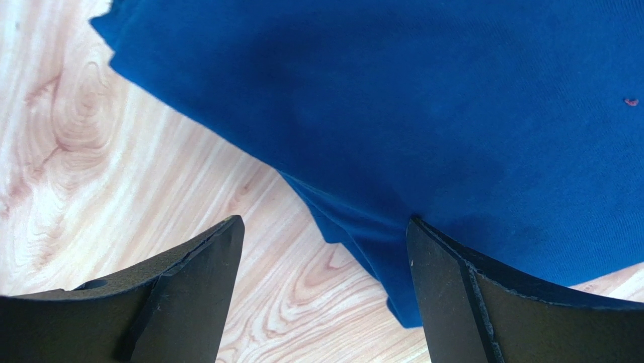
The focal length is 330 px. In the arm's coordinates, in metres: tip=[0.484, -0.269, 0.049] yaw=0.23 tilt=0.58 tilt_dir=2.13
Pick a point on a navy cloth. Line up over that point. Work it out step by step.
Navy cloth: pixel (436, 110)
Going straight down, the gripper lands at: (335, 204)
Gap right in the image: about 0.047 m
Gap up in the image: about 0.050 m
Image right, in the arm's axes = (cos(yaw), sin(yaw)) = (cos(0.23), sin(0.23)) = (0.974, 0.228)
Image up, in the arm's axes = (-sin(yaw), cos(yaw)) = (-0.228, 0.974)
Move = gap right * image right + gap up * image up = 0.047 * (0.974, 0.228) + 0.050 * (-0.228, 0.974) = (0.034, 0.059) m
New position = tip + move = (0.484, -0.269) + (0.034, 0.059) = (0.518, -0.210) m
Length of the move = sqrt(0.034^2 + 0.059^2) = 0.068 m
Already lined up (within 0.02 m)? 0.068 >= 0.02, so no
